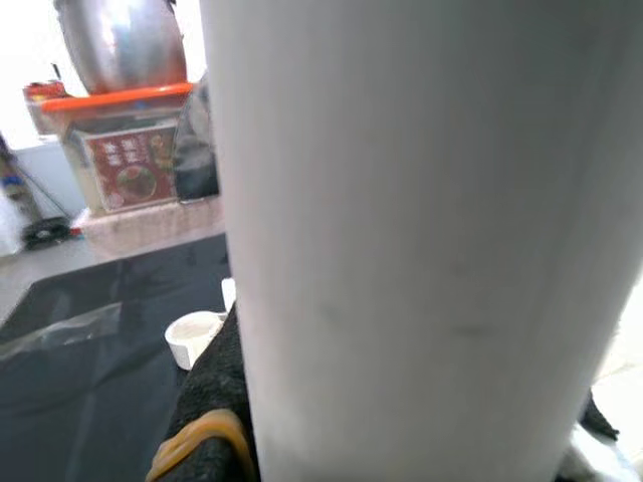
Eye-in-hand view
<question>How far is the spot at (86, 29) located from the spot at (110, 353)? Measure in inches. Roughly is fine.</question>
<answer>35</answer>
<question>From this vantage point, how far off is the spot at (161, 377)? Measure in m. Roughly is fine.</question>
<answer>0.40</answer>
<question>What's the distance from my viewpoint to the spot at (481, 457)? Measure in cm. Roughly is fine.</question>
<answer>6</answer>
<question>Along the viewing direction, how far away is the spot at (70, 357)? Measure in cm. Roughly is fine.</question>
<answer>45</answer>
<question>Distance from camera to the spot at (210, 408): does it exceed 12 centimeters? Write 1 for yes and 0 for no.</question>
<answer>0</answer>
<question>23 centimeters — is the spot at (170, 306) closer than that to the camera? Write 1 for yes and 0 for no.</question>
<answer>0</answer>
